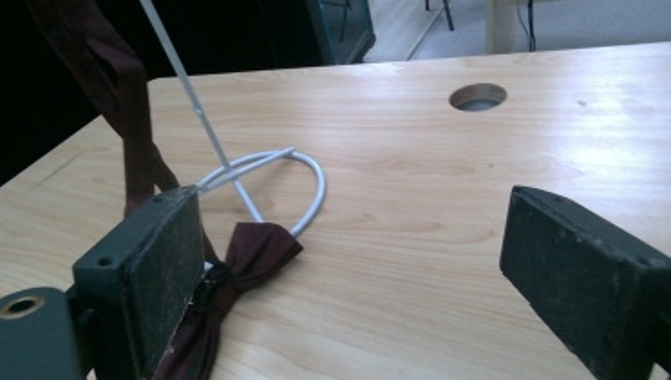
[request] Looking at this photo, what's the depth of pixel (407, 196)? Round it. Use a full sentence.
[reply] The distance between the lens and pixel (407, 196) is 29 cm.
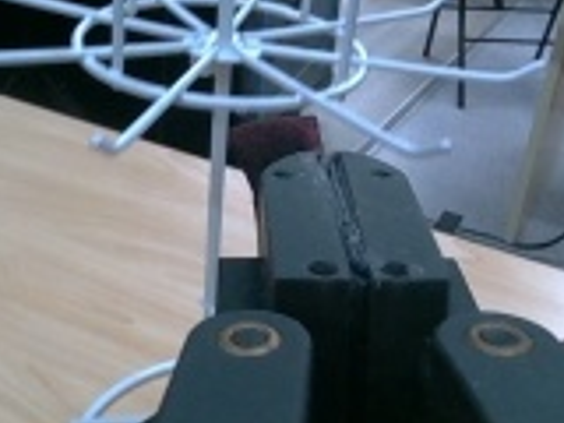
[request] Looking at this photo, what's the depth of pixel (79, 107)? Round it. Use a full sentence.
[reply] The distance between the lens and pixel (79, 107) is 166 cm.
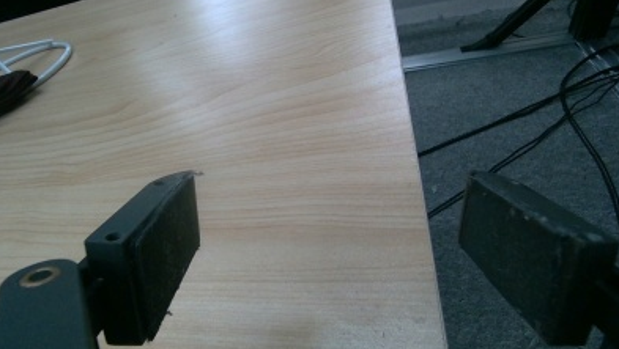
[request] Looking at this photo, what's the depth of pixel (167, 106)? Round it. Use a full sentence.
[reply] The distance between the lens and pixel (167, 106) is 24 cm.
